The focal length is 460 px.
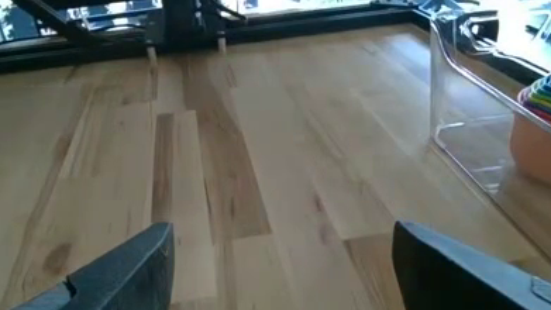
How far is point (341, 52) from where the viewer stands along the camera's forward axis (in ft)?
2.125

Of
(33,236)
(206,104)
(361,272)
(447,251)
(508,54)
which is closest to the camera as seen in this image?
(447,251)

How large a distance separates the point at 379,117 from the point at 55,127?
352 millimetres

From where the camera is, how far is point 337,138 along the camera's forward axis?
44.2cm

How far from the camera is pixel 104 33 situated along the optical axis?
71.5cm

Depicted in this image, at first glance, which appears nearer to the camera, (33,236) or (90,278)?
(90,278)

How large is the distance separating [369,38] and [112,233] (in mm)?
504

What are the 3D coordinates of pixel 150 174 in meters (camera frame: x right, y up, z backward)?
(-0.113, -0.017, -0.403)

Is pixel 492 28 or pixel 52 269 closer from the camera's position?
pixel 52 269

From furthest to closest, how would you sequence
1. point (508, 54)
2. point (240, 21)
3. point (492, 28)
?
point (240, 21), point (492, 28), point (508, 54)

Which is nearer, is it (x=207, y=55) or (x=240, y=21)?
(x=207, y=55)

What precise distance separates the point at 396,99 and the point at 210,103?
0.680ft

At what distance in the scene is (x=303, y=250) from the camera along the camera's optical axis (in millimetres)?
312

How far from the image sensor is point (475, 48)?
1.953 ft

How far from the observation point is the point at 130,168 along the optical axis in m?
0.411

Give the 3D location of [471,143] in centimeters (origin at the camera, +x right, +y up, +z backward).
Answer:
(17.5, 1.1, -42.1)

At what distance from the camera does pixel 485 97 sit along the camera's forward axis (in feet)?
1.636

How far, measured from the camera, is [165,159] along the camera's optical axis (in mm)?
423

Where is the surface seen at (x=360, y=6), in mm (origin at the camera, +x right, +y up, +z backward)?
(142, 253, -791)

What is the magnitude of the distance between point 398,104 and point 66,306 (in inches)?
18.38

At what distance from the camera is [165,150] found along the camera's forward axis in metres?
0.439

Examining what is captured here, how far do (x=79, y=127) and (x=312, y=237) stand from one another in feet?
1.010

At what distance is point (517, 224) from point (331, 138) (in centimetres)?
17.6
